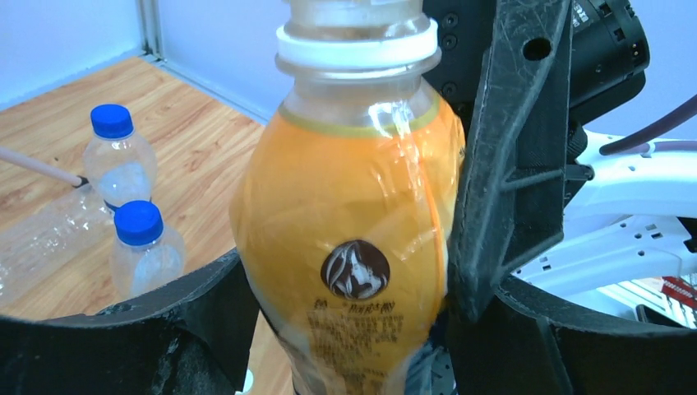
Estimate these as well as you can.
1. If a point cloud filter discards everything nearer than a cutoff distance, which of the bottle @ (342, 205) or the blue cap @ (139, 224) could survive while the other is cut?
the blue cap
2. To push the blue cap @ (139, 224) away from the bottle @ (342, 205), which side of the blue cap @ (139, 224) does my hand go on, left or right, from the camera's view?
right
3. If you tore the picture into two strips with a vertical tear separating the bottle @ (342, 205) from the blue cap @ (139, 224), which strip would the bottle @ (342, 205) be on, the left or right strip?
right
